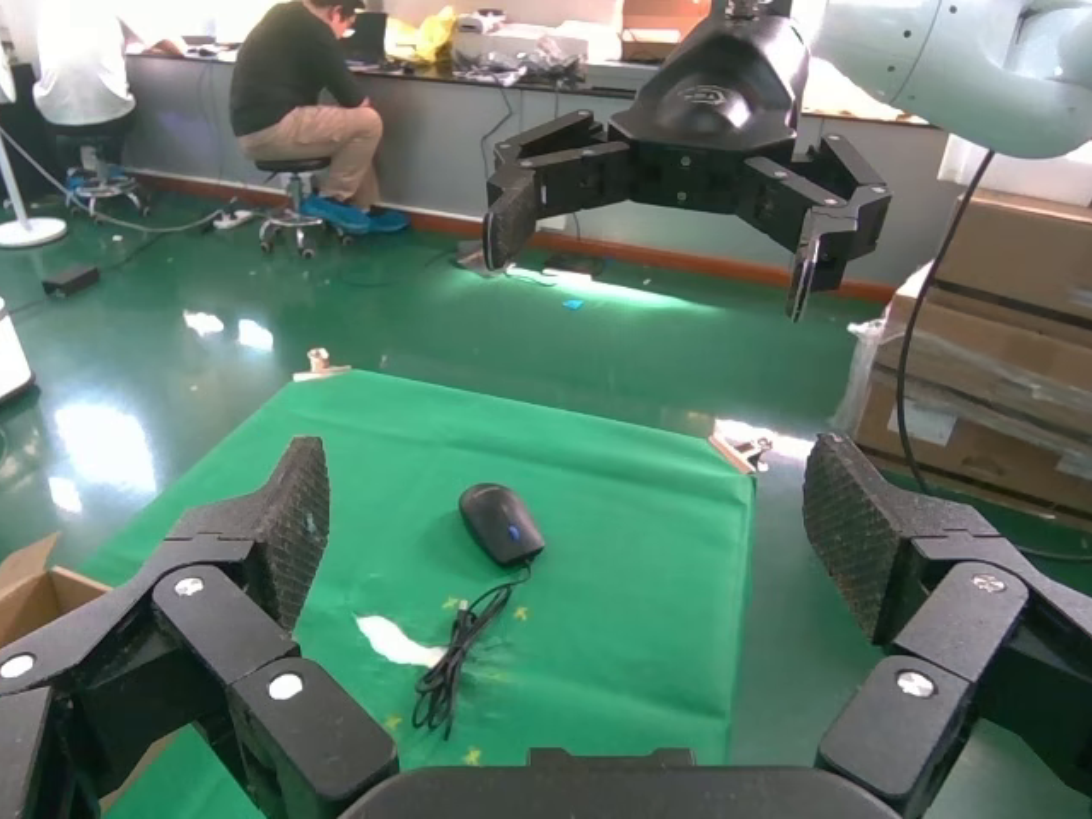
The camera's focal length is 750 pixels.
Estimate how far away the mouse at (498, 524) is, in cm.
82.6
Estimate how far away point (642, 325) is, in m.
3.228
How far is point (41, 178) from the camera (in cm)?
392.8
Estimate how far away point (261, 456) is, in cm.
90.9
